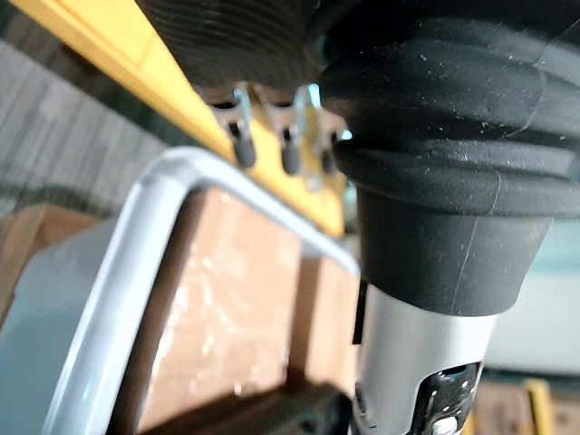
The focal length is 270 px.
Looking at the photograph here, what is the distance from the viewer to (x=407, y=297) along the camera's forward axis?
9.1cm

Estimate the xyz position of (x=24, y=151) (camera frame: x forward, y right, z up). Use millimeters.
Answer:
(437, -441, 121)

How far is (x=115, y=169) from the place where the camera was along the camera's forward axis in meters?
0.557

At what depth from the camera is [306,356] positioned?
28.5 cm

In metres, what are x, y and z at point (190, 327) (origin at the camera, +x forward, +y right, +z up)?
(0.160, -0.062, -0.059)

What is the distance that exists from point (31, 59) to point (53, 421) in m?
0.604

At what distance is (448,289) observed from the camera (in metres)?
0.079

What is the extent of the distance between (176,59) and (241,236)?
13.3 centimetres

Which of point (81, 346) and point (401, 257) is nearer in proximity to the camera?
point (401, 257)

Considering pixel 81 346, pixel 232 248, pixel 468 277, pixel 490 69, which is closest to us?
pixel 490 69

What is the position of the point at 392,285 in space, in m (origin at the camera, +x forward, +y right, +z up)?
(0.088, 0.031, -0.019)

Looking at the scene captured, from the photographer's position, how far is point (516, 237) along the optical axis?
67mm

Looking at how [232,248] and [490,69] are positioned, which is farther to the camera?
[232,248]

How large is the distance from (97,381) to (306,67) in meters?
0.159

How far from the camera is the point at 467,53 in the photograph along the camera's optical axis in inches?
2.05

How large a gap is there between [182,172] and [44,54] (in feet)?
1.787

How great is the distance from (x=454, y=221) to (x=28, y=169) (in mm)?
611

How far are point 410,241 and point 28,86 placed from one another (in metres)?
0.653

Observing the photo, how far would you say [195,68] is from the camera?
84mm

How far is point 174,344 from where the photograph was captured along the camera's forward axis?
0.151 m

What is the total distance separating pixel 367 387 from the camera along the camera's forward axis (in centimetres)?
12.5

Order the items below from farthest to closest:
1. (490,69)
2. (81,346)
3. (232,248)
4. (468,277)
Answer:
1. (232,248)
2. (81,346)
3. (468,277)
4. (490,69)

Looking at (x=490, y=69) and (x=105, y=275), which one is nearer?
(x=490, y=69)
